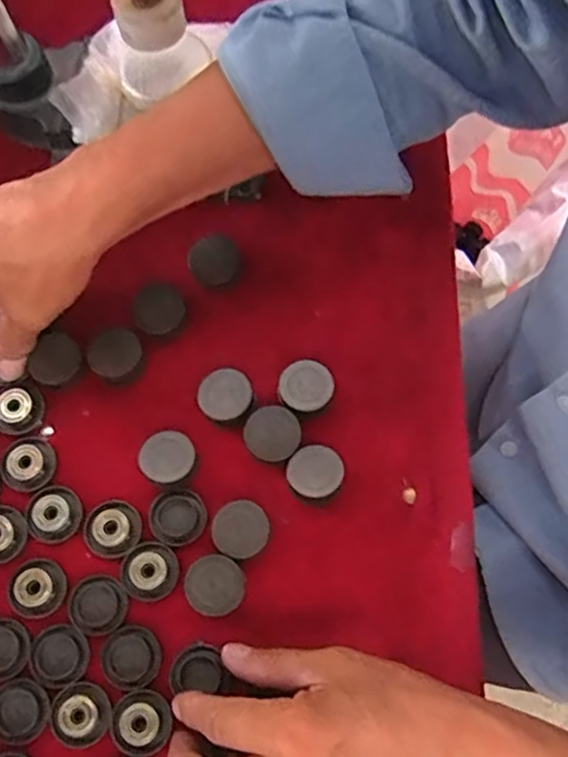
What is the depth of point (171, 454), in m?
0.37
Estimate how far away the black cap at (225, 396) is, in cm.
38.9
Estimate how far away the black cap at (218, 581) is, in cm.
36.2
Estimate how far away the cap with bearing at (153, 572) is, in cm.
36.7
